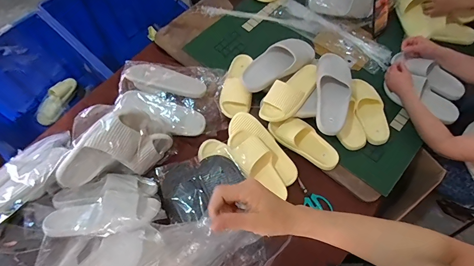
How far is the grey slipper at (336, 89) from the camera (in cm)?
92.0
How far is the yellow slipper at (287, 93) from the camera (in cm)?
93.9
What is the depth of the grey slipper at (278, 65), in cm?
100.2
